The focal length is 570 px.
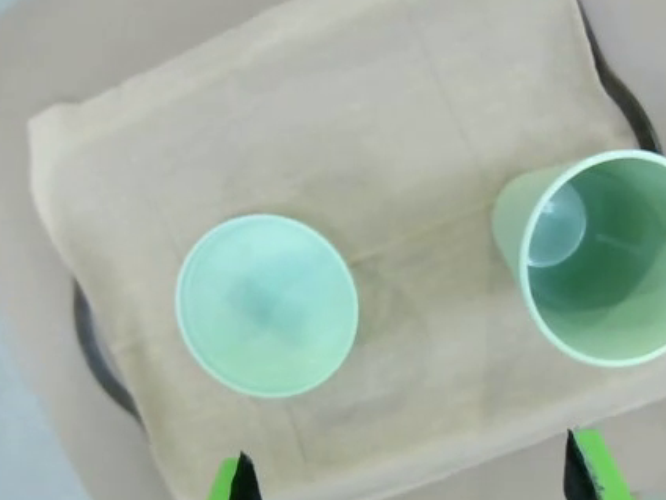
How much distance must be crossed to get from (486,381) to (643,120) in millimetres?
202

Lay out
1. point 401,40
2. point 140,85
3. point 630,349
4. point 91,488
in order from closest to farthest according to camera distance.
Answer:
1. point 630,349
2. point 401,40
3. point 140,85
4. point 91,488

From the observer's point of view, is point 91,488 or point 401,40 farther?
point 91,488

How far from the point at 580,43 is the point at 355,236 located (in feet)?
0.640

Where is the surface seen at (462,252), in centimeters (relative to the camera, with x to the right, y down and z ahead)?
(8.5, 0.2, 36.8)

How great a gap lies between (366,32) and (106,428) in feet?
1.215

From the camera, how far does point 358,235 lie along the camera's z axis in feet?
1.234

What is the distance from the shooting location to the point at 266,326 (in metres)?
0.380

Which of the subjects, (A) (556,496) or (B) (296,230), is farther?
(A) (556,496)

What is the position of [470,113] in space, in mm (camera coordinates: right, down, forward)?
(87, -88, 352)

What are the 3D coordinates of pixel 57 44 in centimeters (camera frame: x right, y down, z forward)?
(-21.9, -16.0, 39.4)

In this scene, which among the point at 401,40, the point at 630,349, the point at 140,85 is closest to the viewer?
the point at 630,349

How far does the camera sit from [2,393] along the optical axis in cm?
45.6

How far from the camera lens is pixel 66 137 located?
1.309 ft

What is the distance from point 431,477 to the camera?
0.403m

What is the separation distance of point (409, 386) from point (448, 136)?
0.171 meters

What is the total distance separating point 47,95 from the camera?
1.317 feet

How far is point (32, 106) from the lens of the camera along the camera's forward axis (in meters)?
0.405

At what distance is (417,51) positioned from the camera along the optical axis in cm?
34.8

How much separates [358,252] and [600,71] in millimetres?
199

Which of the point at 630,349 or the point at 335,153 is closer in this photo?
the point at 630,349

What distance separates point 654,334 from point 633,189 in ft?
0.262

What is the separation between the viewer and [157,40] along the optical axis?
0.382 metres
